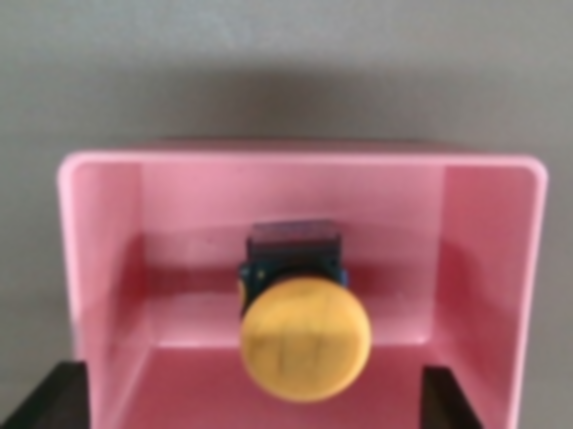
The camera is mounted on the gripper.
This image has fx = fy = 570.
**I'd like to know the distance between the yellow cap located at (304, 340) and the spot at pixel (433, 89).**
about 4.8 inches

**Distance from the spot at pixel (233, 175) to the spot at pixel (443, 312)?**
about 4.3 inches

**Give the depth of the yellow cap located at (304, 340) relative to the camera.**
about 6.6 inches

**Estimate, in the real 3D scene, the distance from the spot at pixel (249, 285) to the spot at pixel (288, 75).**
about 3.4 inches

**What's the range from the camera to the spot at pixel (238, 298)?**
about 9.8 inches

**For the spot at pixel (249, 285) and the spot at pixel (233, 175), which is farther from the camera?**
the spot at pixel (233, 175)

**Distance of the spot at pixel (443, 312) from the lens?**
about 9.8 inches

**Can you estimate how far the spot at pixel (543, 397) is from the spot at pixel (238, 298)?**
about 6.1 inches

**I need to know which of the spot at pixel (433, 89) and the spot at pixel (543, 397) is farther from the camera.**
the spot at pixel (543, 397)

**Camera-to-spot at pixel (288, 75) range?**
about 8.8 inches

